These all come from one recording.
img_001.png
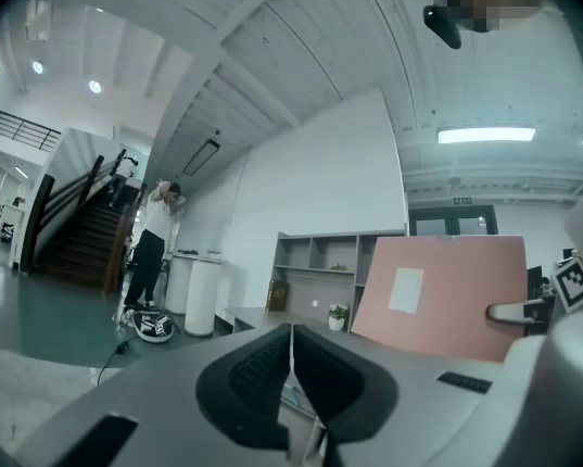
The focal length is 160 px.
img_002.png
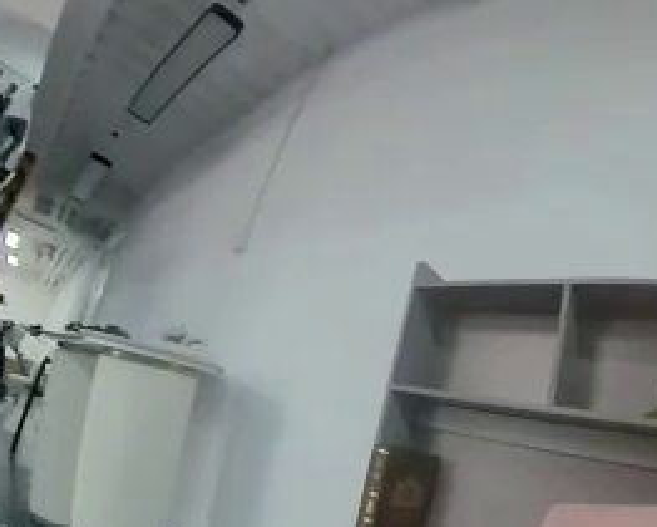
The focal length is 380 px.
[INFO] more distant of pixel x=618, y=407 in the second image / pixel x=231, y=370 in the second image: Pixel x=231, y=370 in the second image
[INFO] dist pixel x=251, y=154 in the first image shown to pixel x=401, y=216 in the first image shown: 2.22 meters
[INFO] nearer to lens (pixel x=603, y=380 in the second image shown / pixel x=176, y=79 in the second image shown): Pixel x=603, y=380 in the second image shown
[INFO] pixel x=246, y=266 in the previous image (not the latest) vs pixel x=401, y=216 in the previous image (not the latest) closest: Pixel x=401, y=216 in the previous image (not the latest)
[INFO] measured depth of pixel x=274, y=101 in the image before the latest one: 1.44 meters
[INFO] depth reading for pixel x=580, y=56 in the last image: 0.96 meters
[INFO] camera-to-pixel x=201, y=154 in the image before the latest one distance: 2.15 meters
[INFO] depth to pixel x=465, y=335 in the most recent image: 0.75 meters
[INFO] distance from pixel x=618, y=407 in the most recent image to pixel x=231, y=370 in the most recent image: 1.24 meters
